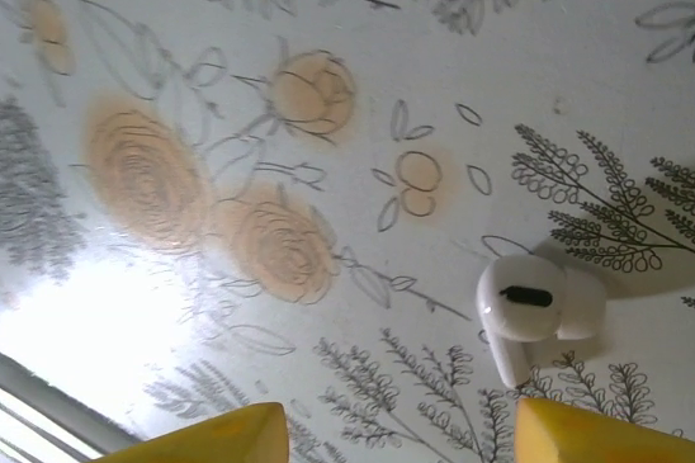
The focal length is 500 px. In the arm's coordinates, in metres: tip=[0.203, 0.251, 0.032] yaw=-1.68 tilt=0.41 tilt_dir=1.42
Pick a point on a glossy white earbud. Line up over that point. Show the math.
Glossy white earbud: at (532, 299)
Where the gripper would land: (440, 353)
Offset right in the image ≈ 0.019 m
Offset up in the image ≈ 0.021 m
Image right, in the arm's axes = (cos(yaw), sin(yaw)) = (cos(-1.68), sin(-1.68)) = (-0.109, -0.994)
Image up, in the arm's axes = (-sin(yaw), cos(yaw)) = (0.994, -0.109)
Move = offset right * image right + offset up * image up = 0.019 * (-0.109, -0.994) + 0.021 * (0.994, -0.109) = (0.019, -0.021) m
Target = tip + move = (0.203, 0.251) + (0.019, -0.021) = (0.222, 0.230) m
Length of the move = sqrt(0.019^2 + (-0.021)^2) = 0.028 m
Lined up to begin with (within 0.02 m)? 0.028 >= 0.02, so no
